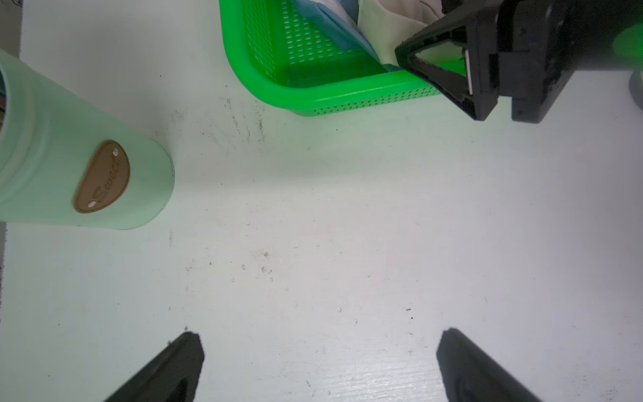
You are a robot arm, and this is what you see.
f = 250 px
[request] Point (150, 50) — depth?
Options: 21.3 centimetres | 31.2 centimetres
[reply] 31.2 centimetres
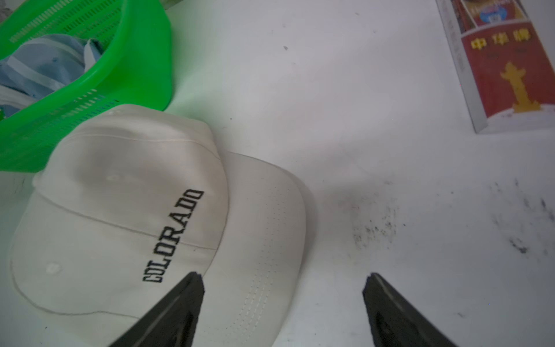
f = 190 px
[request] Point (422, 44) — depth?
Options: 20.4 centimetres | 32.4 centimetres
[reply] 20.4 centimetres
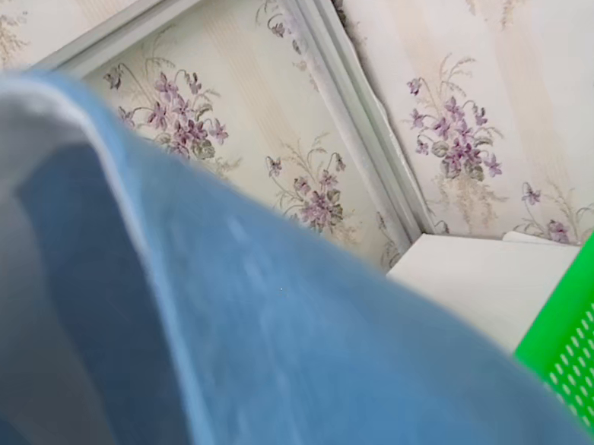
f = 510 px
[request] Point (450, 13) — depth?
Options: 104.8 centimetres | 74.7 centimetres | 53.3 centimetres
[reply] 53.3 centimetres
